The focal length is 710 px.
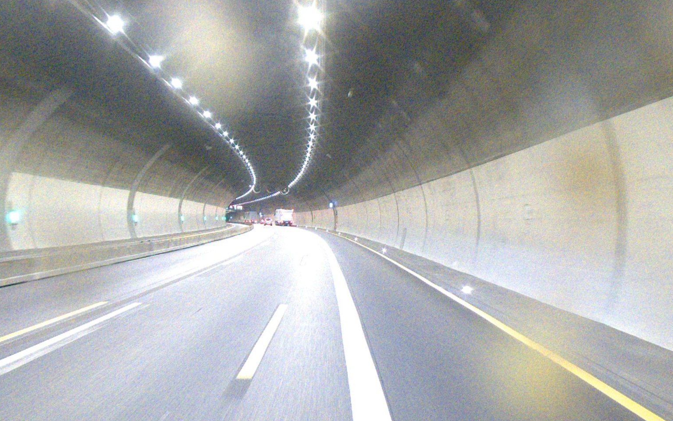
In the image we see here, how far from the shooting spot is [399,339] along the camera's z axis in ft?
31.0

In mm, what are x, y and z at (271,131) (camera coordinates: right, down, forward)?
(-5045, -5845, 55561)

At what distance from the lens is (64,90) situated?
2702 centimetres

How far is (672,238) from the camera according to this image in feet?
29.9

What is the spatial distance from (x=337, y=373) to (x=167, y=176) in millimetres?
49414

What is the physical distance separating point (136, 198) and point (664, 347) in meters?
43.3

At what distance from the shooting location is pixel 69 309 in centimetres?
1196

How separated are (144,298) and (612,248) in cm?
853

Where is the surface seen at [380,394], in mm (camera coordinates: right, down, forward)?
(394, 1580, 6380)

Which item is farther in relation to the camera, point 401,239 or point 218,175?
point 218,175

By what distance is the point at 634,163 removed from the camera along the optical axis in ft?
33.2

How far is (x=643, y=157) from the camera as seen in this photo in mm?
9802

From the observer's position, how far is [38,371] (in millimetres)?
7143

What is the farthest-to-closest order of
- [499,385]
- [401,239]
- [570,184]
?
[401,239] > [570,184] > [499,385]

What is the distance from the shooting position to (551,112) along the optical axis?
12.8 m

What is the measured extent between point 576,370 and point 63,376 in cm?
529

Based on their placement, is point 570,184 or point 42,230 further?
point 42,230

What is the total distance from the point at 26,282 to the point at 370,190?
3724cm

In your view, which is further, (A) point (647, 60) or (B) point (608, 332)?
(B) point (608, 332)

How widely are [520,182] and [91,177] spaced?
27.2 m

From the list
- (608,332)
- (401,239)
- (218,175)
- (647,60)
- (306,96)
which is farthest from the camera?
(218,175)

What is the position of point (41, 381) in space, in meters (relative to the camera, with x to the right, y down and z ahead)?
(-2.77, 1.52, 6.73)

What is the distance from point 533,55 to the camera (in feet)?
39.7
